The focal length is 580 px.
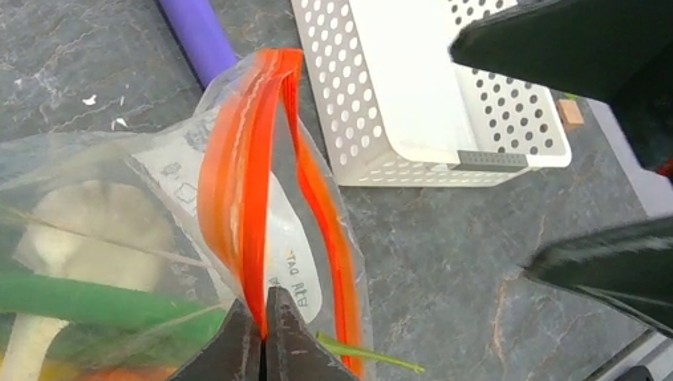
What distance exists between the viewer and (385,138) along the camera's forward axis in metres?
0.411

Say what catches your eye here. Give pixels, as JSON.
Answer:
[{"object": "orange-red zipper", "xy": [232, 162]}]

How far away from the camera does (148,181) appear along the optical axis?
0.229 meters

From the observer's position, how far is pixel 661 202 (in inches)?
28.95

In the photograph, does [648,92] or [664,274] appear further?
[648,92]

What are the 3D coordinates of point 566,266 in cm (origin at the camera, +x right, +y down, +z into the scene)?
(5.8, 2.0, 15.3)

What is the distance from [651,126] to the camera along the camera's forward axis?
22.9 centimetres

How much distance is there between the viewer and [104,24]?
0.413 m

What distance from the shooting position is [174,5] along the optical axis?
0.423m

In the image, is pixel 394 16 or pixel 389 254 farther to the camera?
pixel 394 16

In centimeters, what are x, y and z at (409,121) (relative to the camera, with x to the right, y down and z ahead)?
(6.6, -6.4, 55.3)

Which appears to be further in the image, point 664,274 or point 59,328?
point 59,328

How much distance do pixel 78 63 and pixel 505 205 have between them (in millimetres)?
410

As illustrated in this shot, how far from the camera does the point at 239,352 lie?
0.319ft

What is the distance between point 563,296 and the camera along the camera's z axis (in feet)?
1.911

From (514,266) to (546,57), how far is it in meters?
0.372

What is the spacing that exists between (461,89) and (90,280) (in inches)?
18.72

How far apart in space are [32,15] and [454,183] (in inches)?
14.53
